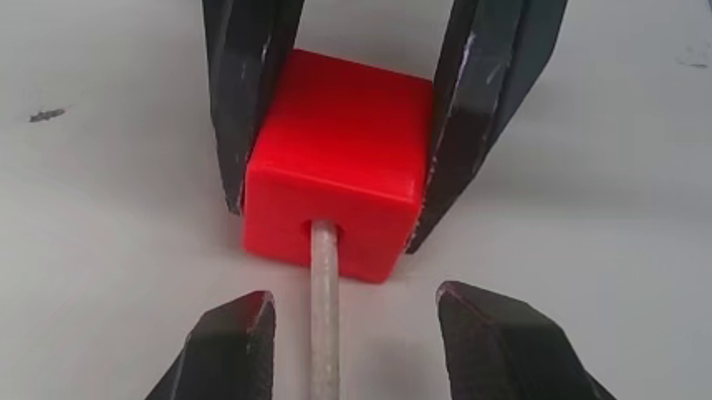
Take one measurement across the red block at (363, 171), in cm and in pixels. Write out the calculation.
True span ≈ 2.8 cm
Edge pixels: (255, 146), (423, 186)
Apparent span = √((423 - 255)² + (186 - 146)²) = 173 px
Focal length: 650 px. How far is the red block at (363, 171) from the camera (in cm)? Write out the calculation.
Depth = focal length · true span / apparent span = 650 · 2.8 / 173 = 10.5 cm
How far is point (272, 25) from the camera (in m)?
0.107
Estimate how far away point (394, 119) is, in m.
0.112
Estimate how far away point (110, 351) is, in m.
0.116
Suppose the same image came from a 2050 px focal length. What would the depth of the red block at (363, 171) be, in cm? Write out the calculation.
Depth = focal length · true span / apparent span = 2050 · 2.8 / 173 = 33.2 cm
